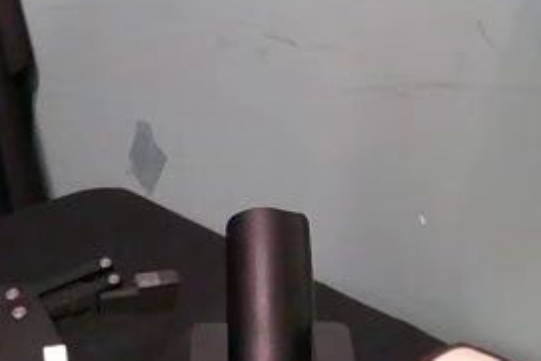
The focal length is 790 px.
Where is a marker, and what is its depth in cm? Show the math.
Pixel: (268, 282)
Edges: (228, 359), (312, 359)
Size in pixels = 312 - 228 = 84 px
Physical size: about 1.7 cm
Distance from the camera = focal length * physical size / size in pixels = 790 * 1.7 / 84 = 16.0 cm
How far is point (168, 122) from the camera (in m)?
0.727
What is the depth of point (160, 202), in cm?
77.5
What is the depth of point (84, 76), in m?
0.836
